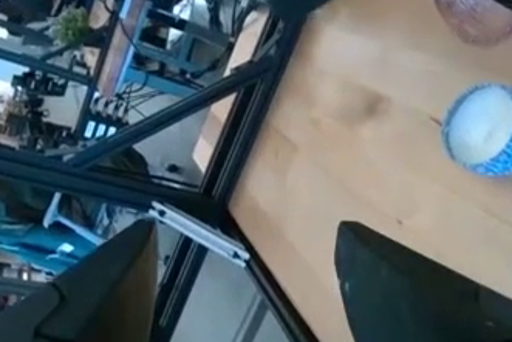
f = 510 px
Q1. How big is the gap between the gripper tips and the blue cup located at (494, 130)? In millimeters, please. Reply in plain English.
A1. The distance from the fingertips to the blue cup located at (494, 130) is 288 millimeters.

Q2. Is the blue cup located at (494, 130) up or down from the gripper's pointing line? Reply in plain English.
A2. To aim directly at the blue cup located at (494, 130), the end effector must shift, in its own frame, down.

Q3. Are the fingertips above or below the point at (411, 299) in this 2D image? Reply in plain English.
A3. In the 2D image, the fingertips are above the point at (411, 299).

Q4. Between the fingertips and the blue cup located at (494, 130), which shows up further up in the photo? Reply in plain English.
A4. In the photo, the blue cup located at (494, 130) appears further up.

